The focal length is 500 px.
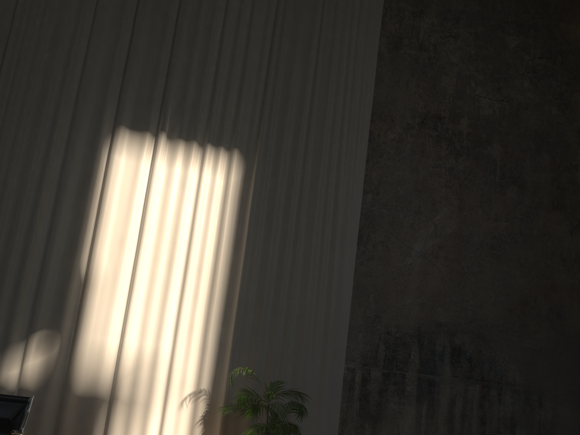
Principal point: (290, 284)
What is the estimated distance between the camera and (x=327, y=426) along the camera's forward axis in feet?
22.3

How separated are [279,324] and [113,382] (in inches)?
89.8

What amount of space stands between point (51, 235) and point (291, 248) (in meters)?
3.17

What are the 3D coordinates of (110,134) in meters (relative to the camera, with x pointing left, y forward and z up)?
(2.47, 6.86, 2.07)

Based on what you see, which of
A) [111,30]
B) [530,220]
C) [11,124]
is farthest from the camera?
[530,220]

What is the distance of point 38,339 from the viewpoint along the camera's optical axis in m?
6.27

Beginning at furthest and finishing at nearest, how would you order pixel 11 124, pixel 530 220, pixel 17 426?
pixel 530 220, pixel 11 124, pixel 17 426

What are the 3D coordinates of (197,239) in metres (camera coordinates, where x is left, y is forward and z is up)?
(1.27, 6.80, 0.61)

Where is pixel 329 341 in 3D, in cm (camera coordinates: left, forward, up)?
(-56, 694, -80)

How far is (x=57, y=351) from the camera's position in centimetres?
629

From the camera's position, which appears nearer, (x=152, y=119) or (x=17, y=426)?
(x=17, y=426)

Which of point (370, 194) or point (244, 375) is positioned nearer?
point (244, 375)

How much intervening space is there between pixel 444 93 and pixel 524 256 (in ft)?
9.52

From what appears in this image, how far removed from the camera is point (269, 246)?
22.8 feet

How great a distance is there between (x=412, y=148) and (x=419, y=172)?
0.40 metres

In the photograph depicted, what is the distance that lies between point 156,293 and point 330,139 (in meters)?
3.37

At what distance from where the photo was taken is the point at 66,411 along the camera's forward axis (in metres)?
6.18

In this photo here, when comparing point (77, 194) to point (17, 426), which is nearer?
point (17, 426)

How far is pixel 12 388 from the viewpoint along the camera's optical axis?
6243mm

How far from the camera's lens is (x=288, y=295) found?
6.92m

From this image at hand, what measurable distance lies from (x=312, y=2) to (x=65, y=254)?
5215mm

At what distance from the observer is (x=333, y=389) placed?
6906mm

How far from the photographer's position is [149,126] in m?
6.89
